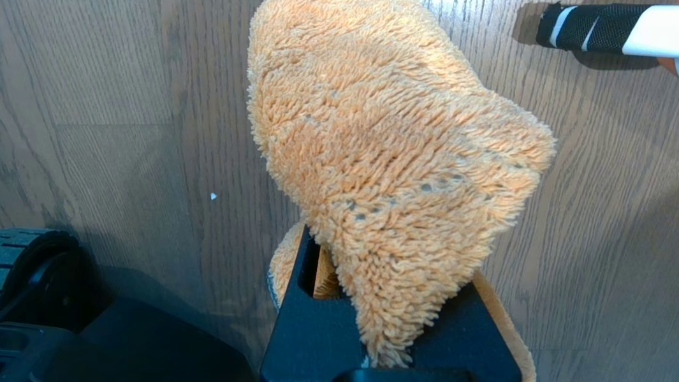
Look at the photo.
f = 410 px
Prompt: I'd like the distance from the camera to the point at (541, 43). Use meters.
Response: about 0.344m

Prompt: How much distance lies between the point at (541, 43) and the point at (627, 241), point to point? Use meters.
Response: about 0.269m

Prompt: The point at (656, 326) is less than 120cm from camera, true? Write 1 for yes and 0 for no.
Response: 1

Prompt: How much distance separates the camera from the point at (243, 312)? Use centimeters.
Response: about 52.8cm

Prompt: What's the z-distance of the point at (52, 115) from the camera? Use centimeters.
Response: about 42.1cm

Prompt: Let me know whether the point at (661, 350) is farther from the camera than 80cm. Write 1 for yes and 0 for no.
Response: 0

